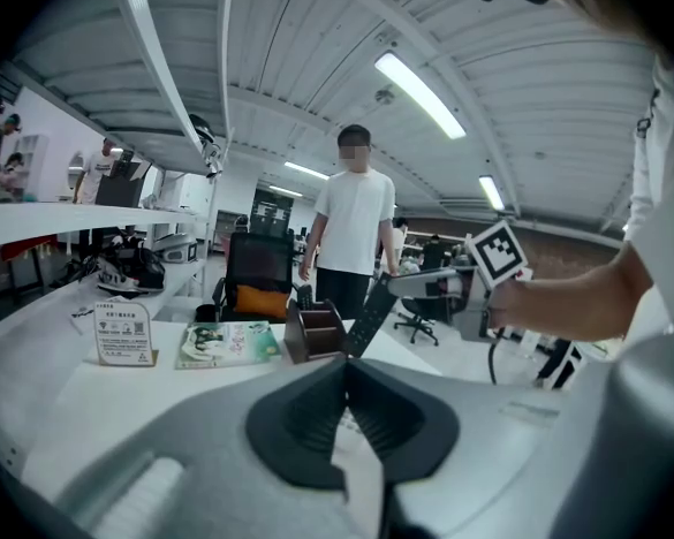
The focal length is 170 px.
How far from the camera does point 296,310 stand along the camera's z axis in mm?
367

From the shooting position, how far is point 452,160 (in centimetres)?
234.4

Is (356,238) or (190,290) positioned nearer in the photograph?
(356,238)

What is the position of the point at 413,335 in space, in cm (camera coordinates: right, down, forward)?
(100.0, 87.5, 209.4)

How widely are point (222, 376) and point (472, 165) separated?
12.144 ft

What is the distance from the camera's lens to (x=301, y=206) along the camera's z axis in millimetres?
4939

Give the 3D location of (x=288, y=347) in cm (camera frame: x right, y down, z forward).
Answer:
(-11.6, 18.7, 38.8)

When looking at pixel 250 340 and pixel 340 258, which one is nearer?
pixel 250 340

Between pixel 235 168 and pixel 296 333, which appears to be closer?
pixel 296 333

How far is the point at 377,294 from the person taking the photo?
0.272m

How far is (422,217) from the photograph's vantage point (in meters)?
4.852

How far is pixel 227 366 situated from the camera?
28.5cm

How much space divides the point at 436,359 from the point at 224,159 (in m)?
3.198

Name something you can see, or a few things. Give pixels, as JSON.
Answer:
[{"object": "black remote control", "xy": [366, 316]}]

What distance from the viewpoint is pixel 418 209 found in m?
4.791

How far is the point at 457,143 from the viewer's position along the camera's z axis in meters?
1.871

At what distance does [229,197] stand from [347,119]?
398.2 cm

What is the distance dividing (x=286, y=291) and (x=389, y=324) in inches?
72.78
